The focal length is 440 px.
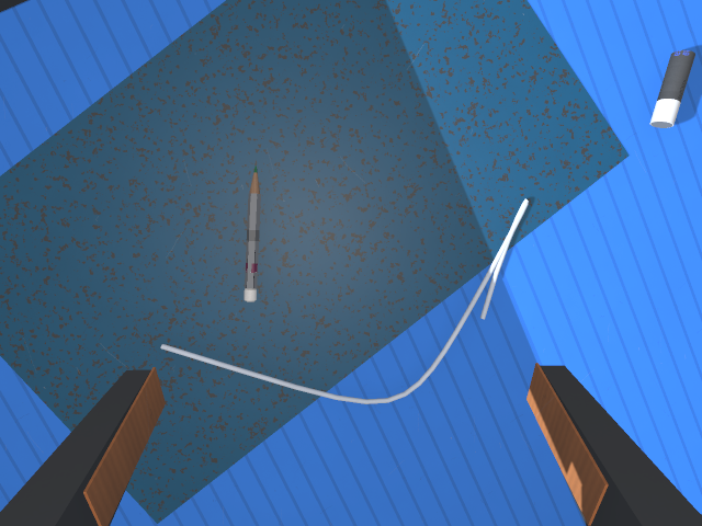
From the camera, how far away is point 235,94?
0.294 m

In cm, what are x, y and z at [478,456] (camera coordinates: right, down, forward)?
(9.7, 14.6, 33.1)

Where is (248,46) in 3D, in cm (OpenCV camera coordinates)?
(-6.8, -14.4, 29.1)

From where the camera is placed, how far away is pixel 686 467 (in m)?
0.345

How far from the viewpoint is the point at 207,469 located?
0.316 metres

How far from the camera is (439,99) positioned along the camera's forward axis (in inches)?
11.96

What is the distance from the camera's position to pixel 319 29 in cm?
29.4

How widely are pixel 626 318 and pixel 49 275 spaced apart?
41.4 centimetres

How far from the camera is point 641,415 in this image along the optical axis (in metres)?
0.338

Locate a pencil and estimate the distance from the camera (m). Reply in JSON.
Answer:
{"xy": [252, 240], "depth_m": 0.296}

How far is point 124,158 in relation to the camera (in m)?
0.292

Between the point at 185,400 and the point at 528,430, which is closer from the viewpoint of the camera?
the point at 185,400

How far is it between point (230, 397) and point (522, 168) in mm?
265

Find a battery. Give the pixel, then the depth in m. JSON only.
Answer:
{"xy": [672, 89], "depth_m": 0.303}

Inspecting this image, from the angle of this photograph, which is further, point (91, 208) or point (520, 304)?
point (520, 304)

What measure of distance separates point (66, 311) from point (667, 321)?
0.436 metres

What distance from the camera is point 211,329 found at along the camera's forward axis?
1.007 feet

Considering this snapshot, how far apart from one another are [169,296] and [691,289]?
1.261 ft
